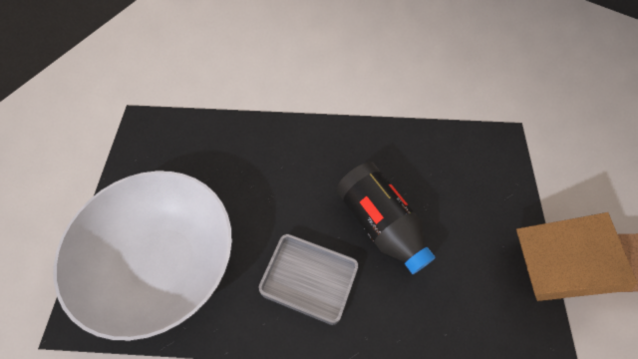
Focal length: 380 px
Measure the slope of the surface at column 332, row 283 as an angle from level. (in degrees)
0°
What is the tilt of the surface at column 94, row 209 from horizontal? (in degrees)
69°
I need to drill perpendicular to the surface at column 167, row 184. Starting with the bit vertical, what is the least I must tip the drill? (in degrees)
62°
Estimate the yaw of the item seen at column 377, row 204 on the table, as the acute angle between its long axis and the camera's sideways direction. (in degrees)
57°
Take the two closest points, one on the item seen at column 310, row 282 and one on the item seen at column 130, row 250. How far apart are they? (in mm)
41 millimeters
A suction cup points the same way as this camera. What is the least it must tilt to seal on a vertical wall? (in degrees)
62°
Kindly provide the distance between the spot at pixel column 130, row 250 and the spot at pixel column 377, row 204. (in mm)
283 millimeters
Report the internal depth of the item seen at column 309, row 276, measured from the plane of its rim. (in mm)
13 millimeters
